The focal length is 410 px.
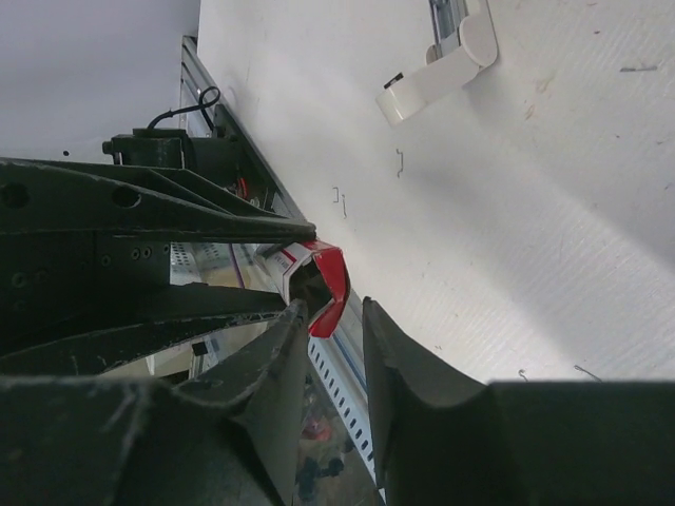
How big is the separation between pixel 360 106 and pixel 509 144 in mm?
134

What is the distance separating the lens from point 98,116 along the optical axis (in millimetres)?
703

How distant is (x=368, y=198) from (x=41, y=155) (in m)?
0.67

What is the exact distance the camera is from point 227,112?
0.55 metres

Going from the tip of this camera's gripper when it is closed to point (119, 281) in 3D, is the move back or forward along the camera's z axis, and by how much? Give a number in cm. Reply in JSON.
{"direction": "forward", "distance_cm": 3.3}

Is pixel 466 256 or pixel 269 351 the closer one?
pixel 269 351

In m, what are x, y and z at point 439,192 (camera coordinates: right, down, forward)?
(0.062, -0.040, 0.255)

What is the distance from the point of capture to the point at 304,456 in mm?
484

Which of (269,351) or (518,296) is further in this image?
(518,296)

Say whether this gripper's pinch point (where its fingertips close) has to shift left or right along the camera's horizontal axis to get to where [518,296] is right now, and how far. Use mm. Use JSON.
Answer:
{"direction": "right", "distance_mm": 97}

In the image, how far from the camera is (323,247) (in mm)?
162

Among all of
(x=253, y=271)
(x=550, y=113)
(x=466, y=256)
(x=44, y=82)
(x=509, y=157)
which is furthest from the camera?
(x=44, y=82)

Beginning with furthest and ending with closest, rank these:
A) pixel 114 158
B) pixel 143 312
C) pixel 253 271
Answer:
pixel 253 271 > pixel 114 158 > pixel 143 312

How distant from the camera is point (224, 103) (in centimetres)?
55.7

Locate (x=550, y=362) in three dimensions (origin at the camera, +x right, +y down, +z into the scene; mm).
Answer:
(108, 54, 208)

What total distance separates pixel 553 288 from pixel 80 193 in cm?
20.6

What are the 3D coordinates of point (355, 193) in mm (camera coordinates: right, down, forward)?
(13, -50, 329)

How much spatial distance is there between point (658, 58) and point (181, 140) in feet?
1.42

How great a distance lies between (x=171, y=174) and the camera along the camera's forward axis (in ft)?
0.66

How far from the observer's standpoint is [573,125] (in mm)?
183

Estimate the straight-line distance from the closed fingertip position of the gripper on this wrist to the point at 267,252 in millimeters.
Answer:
52

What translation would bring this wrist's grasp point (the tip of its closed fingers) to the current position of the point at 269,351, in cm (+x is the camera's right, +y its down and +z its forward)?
(-1.4, 0.4, -5.7)

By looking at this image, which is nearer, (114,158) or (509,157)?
(509,157)

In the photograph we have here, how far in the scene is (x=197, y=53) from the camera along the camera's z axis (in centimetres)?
62.1

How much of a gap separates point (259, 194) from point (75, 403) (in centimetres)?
45.7

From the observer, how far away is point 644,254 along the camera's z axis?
166mm

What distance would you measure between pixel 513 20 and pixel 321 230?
0.750ft
